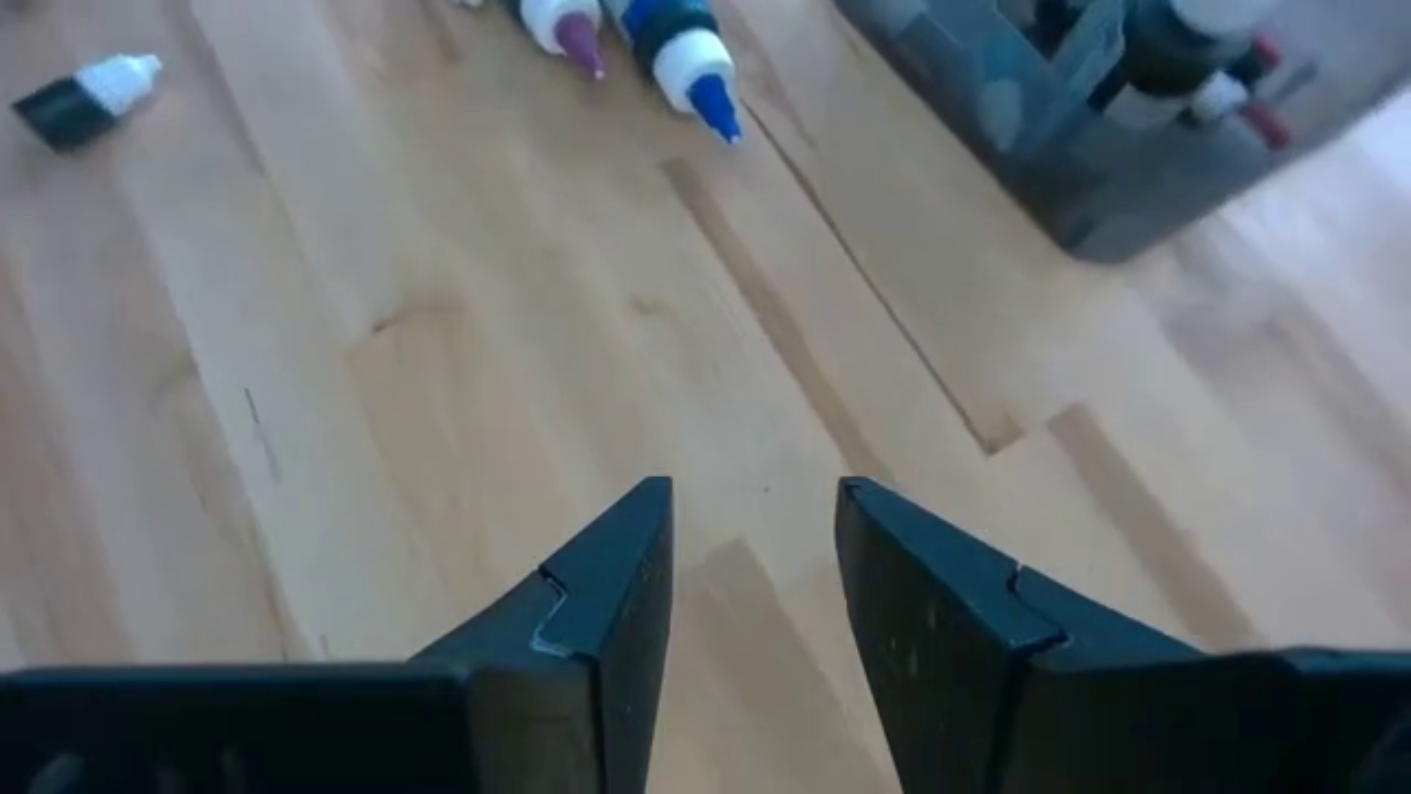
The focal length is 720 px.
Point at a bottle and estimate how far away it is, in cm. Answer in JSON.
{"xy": [664, 36], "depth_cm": 26.3}
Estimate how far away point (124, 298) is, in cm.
25.0
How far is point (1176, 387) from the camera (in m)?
0.262
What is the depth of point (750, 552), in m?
0.236
